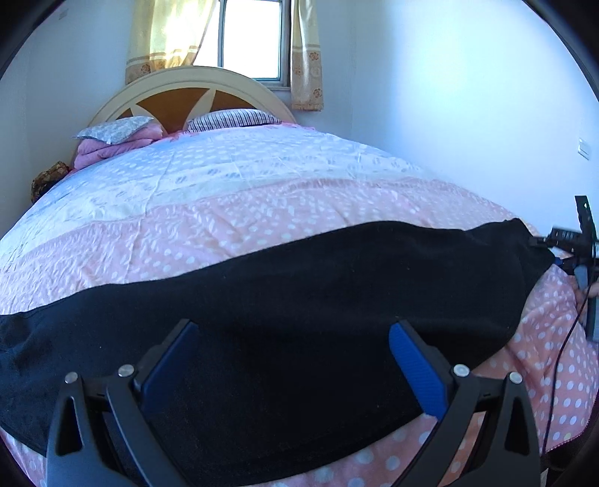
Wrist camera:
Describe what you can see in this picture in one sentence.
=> A black garment is spread across a bed with a pink and white patterned cover, with a gripper holding its right end and a curtained window behind.
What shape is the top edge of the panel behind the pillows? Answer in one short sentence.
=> It is a curved arch.
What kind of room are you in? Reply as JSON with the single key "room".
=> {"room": "bedroom"}
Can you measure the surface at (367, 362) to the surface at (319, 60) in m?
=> 2.018
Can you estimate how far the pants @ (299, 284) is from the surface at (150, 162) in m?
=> 0.752
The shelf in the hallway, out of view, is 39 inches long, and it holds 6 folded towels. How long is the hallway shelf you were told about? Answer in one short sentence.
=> The hallway shelf is 39 inches long.
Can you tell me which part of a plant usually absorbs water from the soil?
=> The roots
